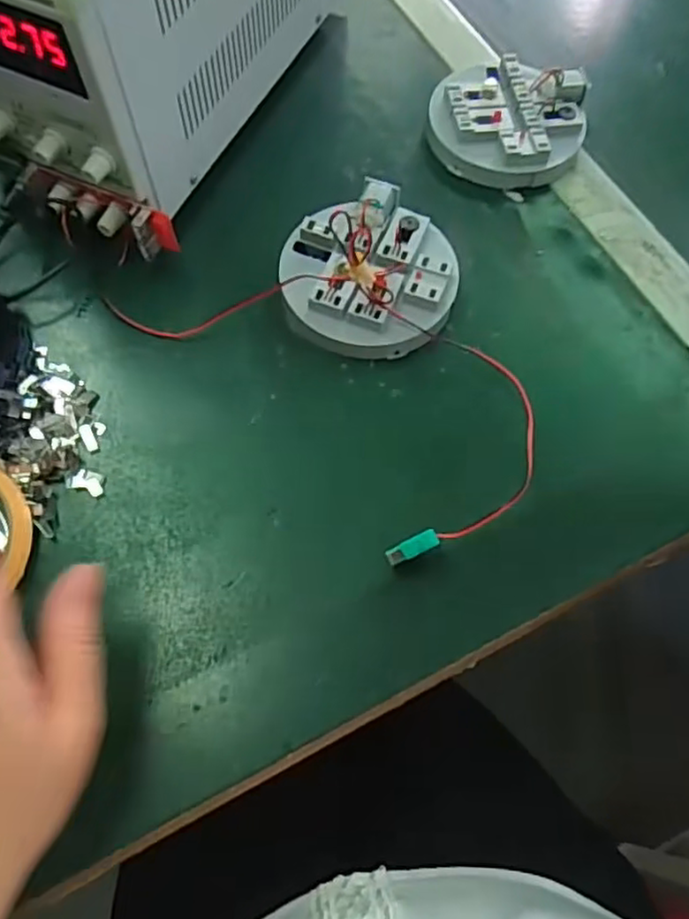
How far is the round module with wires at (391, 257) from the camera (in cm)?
38.6
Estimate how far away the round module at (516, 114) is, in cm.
44.1
